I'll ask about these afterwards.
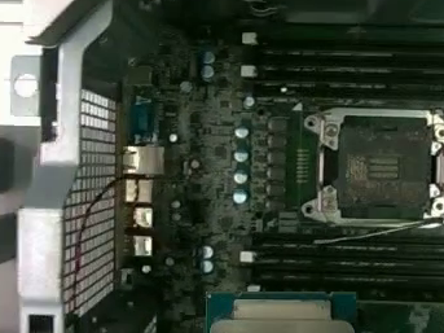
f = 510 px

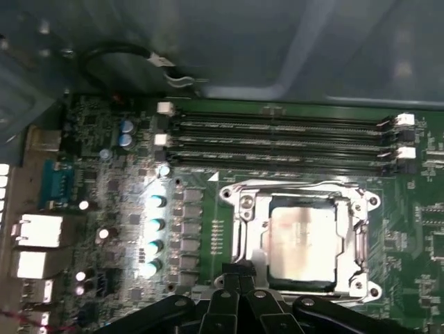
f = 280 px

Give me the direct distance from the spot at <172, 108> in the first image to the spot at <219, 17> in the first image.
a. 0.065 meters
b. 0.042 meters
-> a
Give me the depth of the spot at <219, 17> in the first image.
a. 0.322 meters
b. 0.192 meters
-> a
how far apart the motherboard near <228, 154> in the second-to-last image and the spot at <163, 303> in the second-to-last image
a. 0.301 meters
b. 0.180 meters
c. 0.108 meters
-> c
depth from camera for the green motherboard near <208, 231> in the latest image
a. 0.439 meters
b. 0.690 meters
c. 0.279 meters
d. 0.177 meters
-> d
